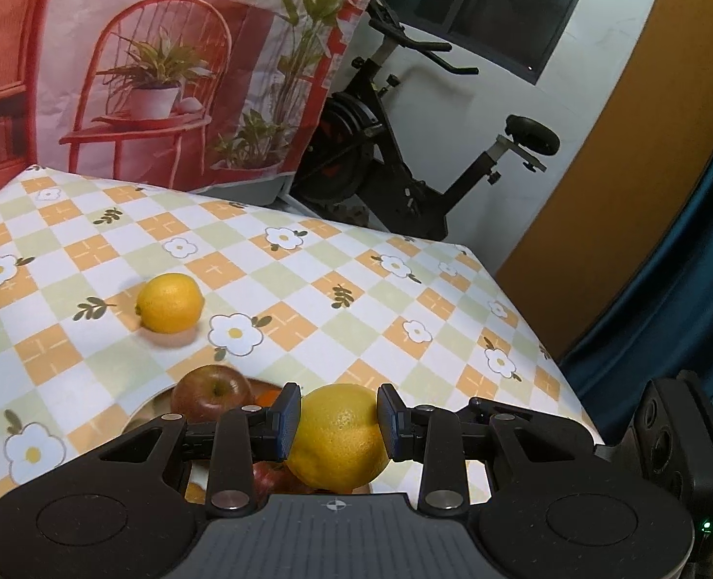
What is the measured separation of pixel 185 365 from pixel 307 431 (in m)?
0.201

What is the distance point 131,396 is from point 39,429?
3.56 inches

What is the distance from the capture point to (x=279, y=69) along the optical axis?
0.981m

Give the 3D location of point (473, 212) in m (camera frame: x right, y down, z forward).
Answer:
(0.508, -0.339, 1.506)

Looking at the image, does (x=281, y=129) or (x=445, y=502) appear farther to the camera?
(x=281, y=129)

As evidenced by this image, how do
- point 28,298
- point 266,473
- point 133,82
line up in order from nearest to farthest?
point 266,473
point 28,298
point 133,82

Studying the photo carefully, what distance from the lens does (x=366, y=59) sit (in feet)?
4.074

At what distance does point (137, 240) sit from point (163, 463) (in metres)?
0.408

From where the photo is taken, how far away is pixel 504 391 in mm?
443

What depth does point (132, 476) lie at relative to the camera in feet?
0.187

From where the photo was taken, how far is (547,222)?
2.812 feet

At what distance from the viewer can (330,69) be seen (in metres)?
1.154

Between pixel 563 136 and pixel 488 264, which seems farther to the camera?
pixel 488 264

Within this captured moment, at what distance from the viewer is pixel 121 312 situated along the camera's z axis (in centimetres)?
30.5

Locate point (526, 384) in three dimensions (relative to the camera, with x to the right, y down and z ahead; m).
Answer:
(0.246, 0.134, 0.473)

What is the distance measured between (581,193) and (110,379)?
99.4 centimetres

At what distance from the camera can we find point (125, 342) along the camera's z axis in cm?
28.4

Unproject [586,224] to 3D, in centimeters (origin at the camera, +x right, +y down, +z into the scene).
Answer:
(59.3, -17.4, 79.0)

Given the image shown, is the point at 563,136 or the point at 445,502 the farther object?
the point at 563,136

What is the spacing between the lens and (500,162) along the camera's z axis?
136.1cm

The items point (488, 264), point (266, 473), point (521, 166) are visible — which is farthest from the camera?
point (488, 264)

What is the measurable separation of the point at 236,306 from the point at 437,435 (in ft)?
1.077

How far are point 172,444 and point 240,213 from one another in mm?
490
